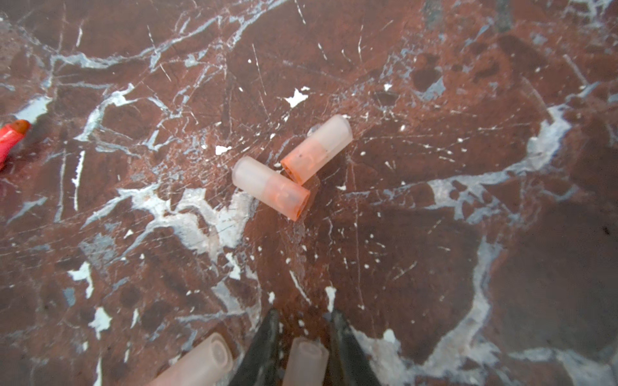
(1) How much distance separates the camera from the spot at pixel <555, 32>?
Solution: 127 millimetres
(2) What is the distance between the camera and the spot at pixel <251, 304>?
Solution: 101 millimetres
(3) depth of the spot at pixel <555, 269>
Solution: 99 millimetres
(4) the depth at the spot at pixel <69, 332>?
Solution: 102 millimetres
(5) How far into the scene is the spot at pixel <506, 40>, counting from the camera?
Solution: 127 millimetres
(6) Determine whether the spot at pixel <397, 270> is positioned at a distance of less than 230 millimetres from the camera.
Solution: yep
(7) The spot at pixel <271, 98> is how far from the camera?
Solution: 125 millimetres
